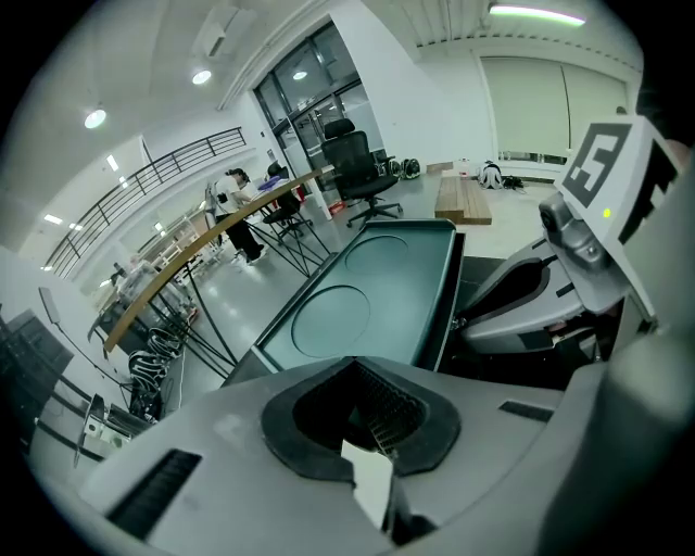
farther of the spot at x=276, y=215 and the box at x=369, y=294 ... the spot at x=276, y=215
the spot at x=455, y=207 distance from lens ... 1.75 m
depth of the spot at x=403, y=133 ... 2.78 m
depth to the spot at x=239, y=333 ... 1.33 m
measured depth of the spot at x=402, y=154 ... 3.15 m
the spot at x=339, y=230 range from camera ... 2.06 m
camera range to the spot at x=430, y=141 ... 2.69 m
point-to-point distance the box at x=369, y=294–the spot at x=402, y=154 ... 4.27 m
